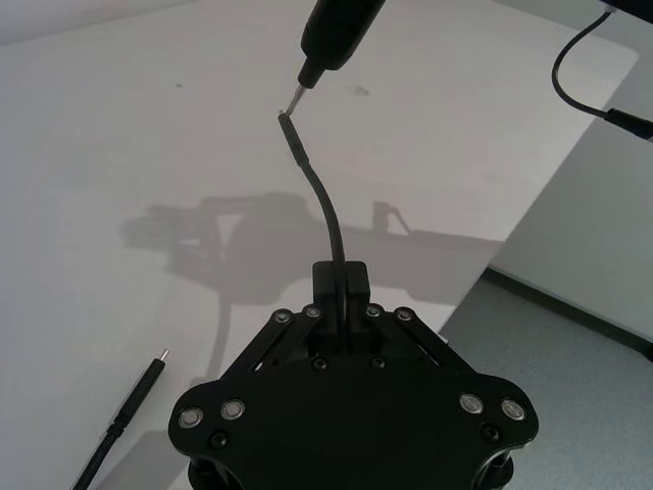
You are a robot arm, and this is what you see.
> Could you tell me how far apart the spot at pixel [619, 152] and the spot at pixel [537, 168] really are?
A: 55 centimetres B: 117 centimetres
A
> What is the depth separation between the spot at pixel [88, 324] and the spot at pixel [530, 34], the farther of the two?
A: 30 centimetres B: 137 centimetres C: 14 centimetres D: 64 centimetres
A
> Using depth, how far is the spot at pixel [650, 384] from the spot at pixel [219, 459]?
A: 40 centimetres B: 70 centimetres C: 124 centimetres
C
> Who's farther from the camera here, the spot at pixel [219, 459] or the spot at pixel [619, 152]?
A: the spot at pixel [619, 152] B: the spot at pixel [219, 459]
A
